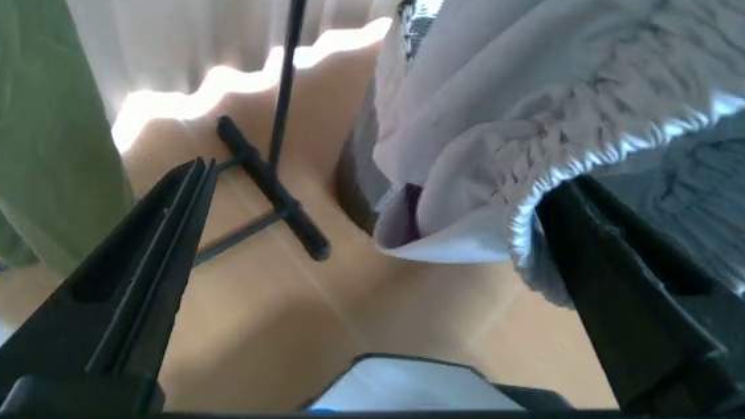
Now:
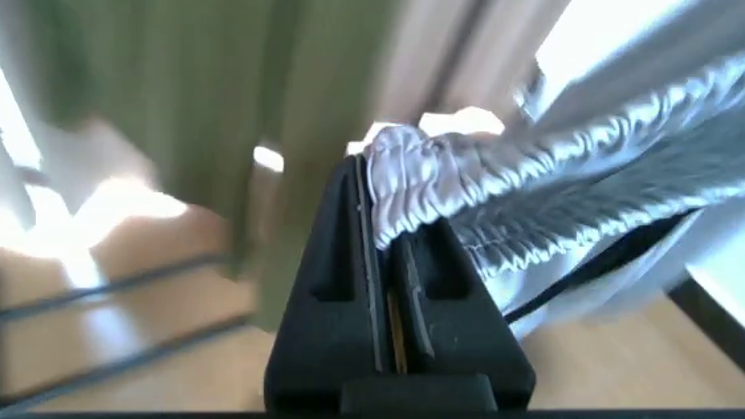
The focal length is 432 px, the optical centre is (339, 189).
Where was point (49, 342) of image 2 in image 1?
out of view
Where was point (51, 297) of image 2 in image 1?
out of view
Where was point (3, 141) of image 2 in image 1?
out of view
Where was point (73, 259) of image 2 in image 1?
out of view
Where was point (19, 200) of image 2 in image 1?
out of view
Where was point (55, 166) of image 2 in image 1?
out of view
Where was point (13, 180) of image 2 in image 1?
out of view
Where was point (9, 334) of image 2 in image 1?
out of view
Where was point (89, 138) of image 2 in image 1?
out of view
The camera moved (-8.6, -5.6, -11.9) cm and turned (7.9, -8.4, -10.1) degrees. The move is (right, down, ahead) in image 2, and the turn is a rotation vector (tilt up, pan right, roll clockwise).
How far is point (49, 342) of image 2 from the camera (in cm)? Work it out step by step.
In image 1: out of view, so can't triangulate
Depth by eye ≈ 75.3 cm
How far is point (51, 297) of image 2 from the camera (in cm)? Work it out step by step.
In image 1: out of view, so can't triangulate
Depth by eye ≈ 79.9 cm
